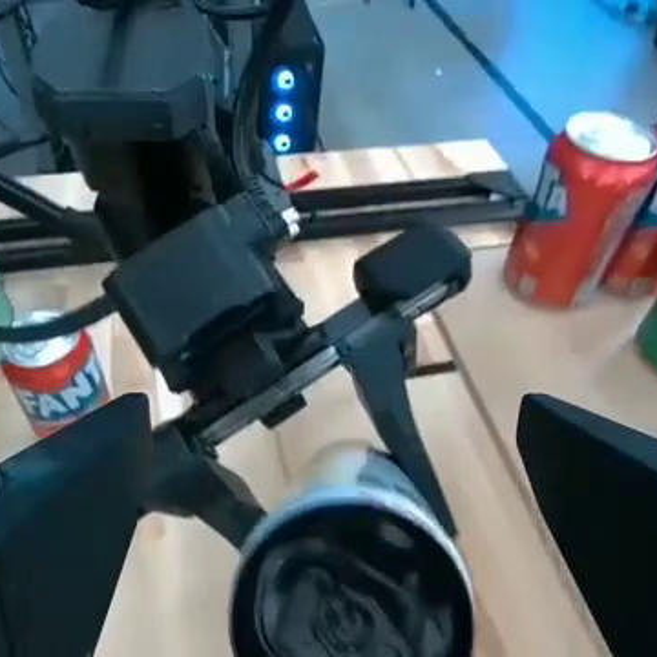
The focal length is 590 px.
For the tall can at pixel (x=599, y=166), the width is 57 millimetres.
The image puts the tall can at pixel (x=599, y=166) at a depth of 341 millimetres.
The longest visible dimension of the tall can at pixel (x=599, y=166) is 128 millimetres.
